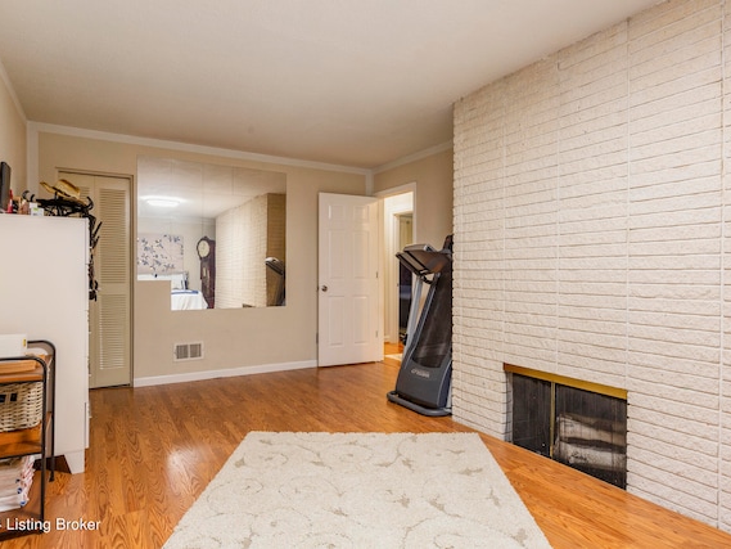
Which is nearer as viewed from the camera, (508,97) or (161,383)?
(508,97)

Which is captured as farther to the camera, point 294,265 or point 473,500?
point 294,265

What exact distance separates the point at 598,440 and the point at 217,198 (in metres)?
4.05

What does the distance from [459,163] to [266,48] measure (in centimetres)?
161

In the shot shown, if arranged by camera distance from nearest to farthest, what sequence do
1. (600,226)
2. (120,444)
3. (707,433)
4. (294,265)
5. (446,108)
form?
1. (707,433)
2. (600,226)
3. (120,444)
4. (446,108)
5. (294,265)

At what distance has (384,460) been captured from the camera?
8.76ft

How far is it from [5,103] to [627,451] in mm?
4425

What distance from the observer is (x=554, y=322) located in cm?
276

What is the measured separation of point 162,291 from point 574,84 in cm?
399

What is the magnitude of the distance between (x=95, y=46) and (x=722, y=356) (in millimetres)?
3668

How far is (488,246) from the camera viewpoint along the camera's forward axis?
10.6 ft

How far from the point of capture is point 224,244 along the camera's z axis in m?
4.76

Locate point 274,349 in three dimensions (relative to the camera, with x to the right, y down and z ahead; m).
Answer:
(-1.04, 0.85, 5.19)

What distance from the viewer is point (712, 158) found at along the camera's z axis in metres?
2.06

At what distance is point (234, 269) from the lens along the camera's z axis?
485 cm

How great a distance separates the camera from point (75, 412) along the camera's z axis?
252 cm

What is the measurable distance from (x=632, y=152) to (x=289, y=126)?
2.82m

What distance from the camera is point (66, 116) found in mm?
3865

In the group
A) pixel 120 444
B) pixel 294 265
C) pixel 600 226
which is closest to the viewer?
pixel 600 226

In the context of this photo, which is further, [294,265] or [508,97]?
[294,265]

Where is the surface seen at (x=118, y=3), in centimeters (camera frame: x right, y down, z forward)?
(-122, -134, 225)

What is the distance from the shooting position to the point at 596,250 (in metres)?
2.53

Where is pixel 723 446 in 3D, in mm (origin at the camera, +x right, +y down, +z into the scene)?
(1589, 763, 2016)
